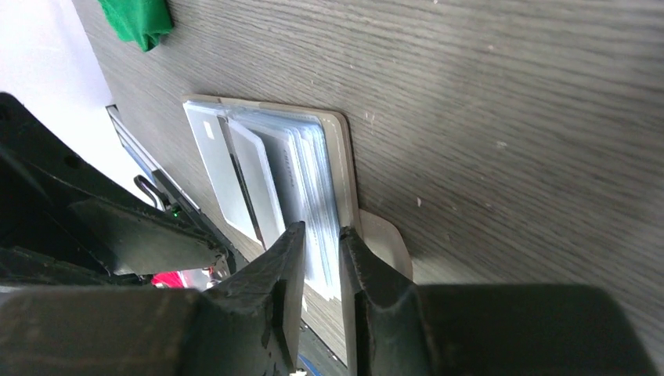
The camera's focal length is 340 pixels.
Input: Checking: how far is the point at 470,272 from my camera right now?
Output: The depth is 4.4 in.
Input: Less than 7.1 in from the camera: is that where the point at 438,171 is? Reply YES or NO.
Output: YES
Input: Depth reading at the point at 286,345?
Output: The point at 286,345 sits about 3.4 in away.
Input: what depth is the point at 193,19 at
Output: 7.2 in.
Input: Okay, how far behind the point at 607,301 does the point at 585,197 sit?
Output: It's 1.6 in deeper.
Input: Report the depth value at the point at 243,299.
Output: Around 2.8 in.
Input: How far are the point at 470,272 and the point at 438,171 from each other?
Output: Somewhere around 1.4 in.
